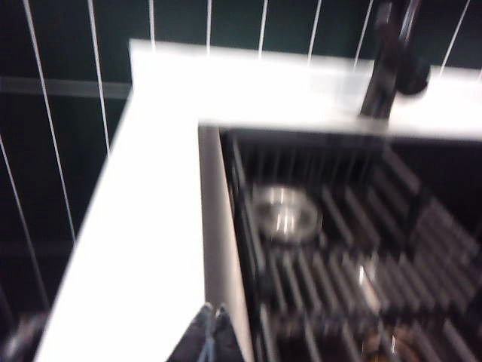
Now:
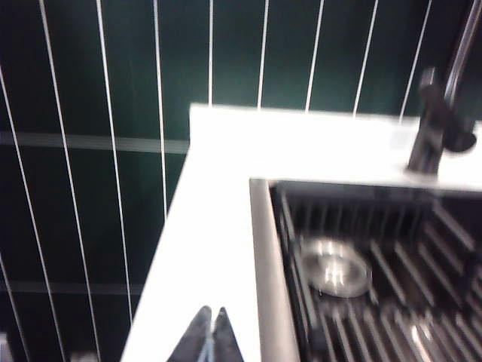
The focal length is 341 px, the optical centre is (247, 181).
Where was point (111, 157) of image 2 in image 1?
[42, 103]
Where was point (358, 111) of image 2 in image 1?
[313, 53]
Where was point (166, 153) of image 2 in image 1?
[105, 98]
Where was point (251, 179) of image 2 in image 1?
[200, 126]
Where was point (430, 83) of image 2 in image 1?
[386, 21]
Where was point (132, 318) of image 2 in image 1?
hidden
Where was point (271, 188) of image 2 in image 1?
[222, 135]
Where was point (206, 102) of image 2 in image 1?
[149, 41]
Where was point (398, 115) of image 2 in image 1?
[352, 58]
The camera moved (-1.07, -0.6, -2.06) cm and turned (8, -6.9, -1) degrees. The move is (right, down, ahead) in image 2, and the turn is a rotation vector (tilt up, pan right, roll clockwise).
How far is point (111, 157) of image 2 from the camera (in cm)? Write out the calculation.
Same point in image 1: (42, 103)
Lens distortion: small
Corrected for the turn = (42, 103) rotated by (-8, 6.9, 1) degrees = (99, 152)
Disparity in x = 99 − 111 = -12 px
Pixels from centre = 99 − 247 = -148 px
Depth = (focal length × move right − pixels from centre × move ahead) / disparity = (341 × (-1.07) − (-148) × (-2.06)) / (-12) = (-364.87 − 304.88) / (-12) = -669.75 / (-12) = 55.8 cm
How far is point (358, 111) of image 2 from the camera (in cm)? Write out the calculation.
Same point in image 1: (313, 53)
Lens distortion: small
Corrected for the turn = (313, 53) rotated by (-8, 6.9, 1) degrees = (355, 103)
Disparity in y = 103 − 111 = -8 px, too small to triangulate
Estimated depth ≈ 55.1 cm
